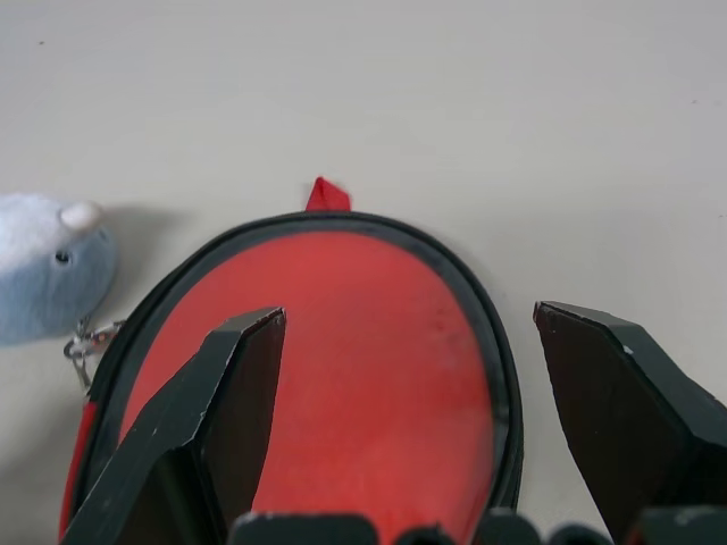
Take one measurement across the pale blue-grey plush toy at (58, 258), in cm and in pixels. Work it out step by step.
Actual size ≈ 6.2 cm
Edge pixels: (58, 202), (58, 334)
Size in the image = 334 − 202 = 132 px
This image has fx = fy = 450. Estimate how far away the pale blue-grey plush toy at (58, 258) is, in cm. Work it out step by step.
Distance from the camera = focal length × actual size / size in the image = 450 × 6.2 / 132 = 21.1 cm
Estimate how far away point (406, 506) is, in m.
0.158
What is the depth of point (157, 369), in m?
0.194
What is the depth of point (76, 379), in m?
0.206
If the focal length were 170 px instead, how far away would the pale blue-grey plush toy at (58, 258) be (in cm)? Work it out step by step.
Distance from the camera = focal length × actual size / size in the image = 170 × 6.2 / 132 = 8.0 cm
